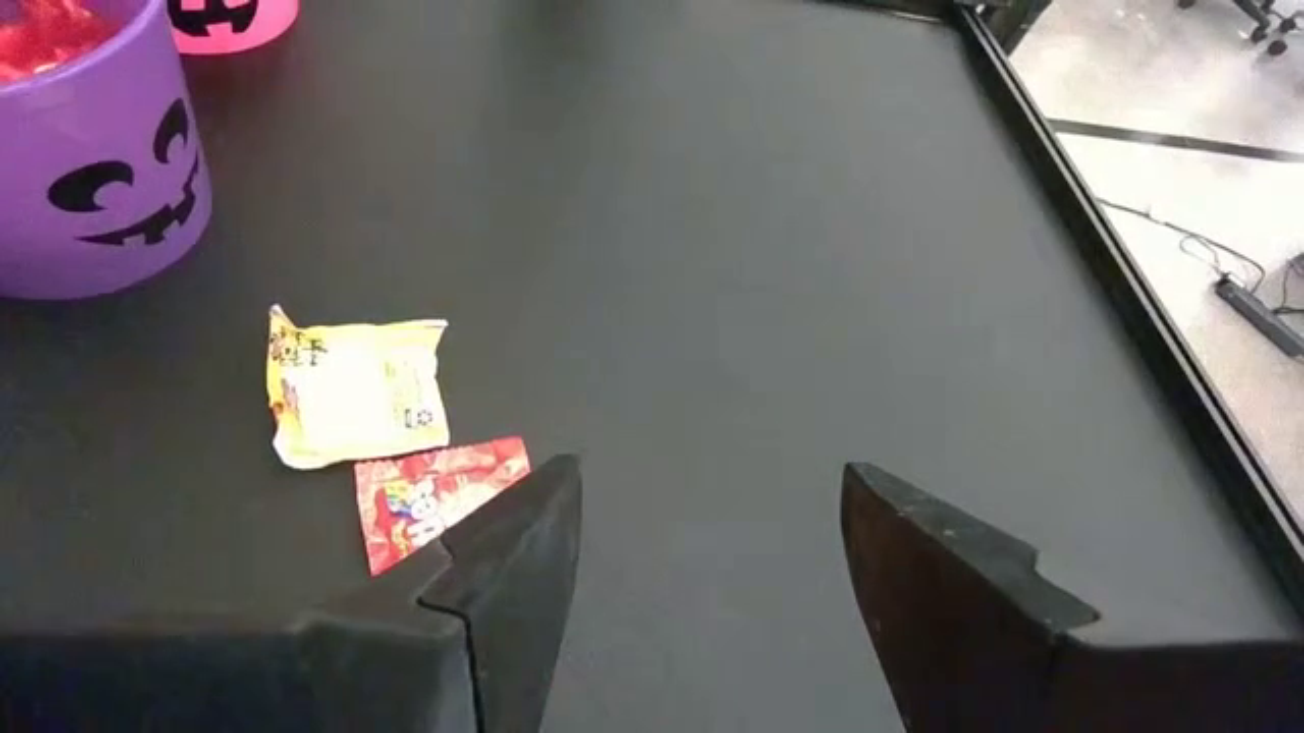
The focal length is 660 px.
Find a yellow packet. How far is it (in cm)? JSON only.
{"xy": [355, 400], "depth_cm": 28.7}
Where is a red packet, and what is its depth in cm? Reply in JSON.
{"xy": [428, 487], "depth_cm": 28.3}
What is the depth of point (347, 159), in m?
0.37
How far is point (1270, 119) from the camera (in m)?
2.76
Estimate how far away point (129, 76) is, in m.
0.23
